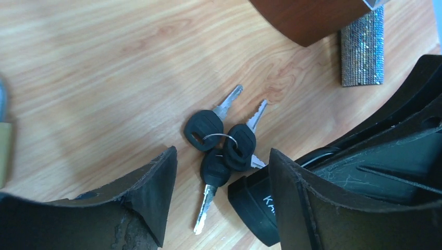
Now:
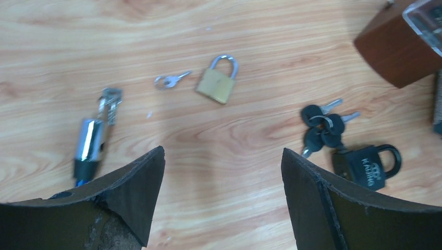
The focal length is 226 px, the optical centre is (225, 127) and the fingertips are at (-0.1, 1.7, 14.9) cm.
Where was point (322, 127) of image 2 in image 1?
[224, 147]
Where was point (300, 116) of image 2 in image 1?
[184, 138]
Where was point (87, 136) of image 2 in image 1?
out of view
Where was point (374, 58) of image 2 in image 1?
[273, 8]
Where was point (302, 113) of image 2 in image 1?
[187, 133]
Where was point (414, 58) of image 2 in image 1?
[325, 4]
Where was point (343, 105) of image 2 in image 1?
[245, 94]
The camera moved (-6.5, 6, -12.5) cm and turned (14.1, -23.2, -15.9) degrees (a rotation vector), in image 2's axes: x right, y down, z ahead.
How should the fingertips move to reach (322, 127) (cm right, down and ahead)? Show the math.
Same point in image 1: (224, 147)
Lens distortion: small
With the camera's turn undone = (224, 147) rotated by (-14.1, 23.2, 15.9) degrees = (308, 222)
Shift in y = 222 - 127 = 95 px
Pixels from centre = 222 - 127 = 95 px
Depth = (focal length * move down - pixels from centre * move ahead) / shift = (226 * 6 - 95 * (-12.5)) / 95 = (1356 - (-1187.5)) / 95 = 2543.5 / 95 = 26.8 cm
Right of the camera ≈ 11.7 cm
Down from the camera ≈ 0.0 cm
From the fingertips = (right, down, depth) - fingertips = (11.7, 0.0, 26.8) - (-0.1, 1.7, 14.9) = (11.8, -1.7, 11.9) cm
Between the fingers? no
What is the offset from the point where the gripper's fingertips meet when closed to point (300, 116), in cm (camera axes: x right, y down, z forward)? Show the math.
Same point in image 1: (184, 138)
Lens distortion: small
With the camera's turn undone = (184, 138) rotated by (-14.1, 23.2, 15.9) degrees = (267, 197)
Shift in y = 197 - 116 = 81 px
Pixels from centre = 197 - 127 = 70 px
Depth = (focal length * move down - pixels from centre * move ahead) / shift = (226 * 6 - 70 * (-12.5)) / 81 = (1356 - (-875)) / 81 = 2231 / 81 = 27.5 cm
Right of the camera = (x - centre x) * depth / focal length = (300 - 225) * 27.5 / 226 = 9.1 cm
Down from the camera = (y - centre y) * depth / focal length = (116 - 127) * 27.5 / 226 = -1.3 cm
From the fingertips = (right, down, depth) - fingertips = (9.1, -1.3, 27.5) - (-0.1, 1.7, 14.9) = (9.2, -3.0, 12.6) cm
Between the fingers? no
